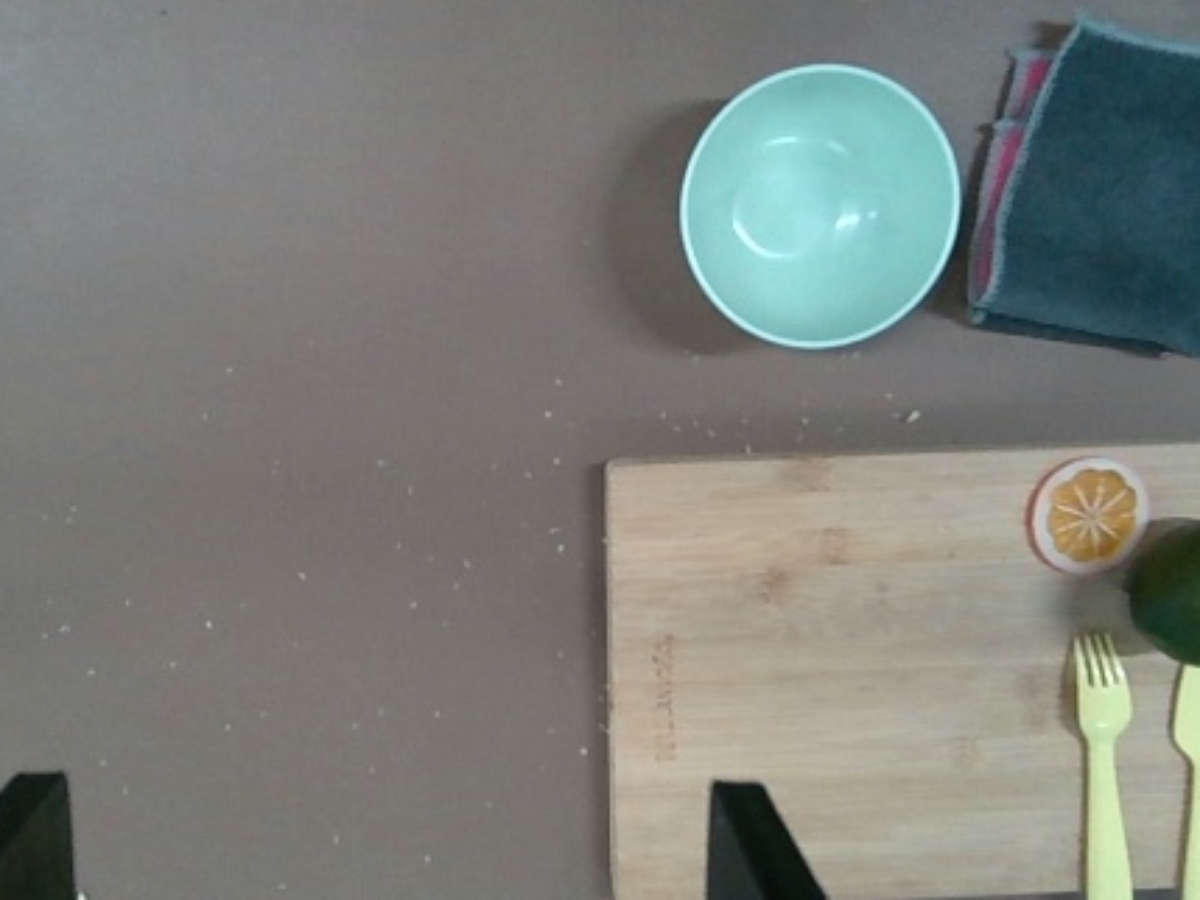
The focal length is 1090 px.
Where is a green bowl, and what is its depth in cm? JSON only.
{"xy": [820, 191], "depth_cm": 49.8}
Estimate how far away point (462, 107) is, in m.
0.506
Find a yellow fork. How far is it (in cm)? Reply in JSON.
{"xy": [1100, 688], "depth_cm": 52.6}
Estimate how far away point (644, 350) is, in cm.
52.4
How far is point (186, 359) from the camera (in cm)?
52.8
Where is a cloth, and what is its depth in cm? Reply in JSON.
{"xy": [1125, 135], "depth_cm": 49.0}
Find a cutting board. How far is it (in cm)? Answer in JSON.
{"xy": [840, 630], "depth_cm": 53.2}
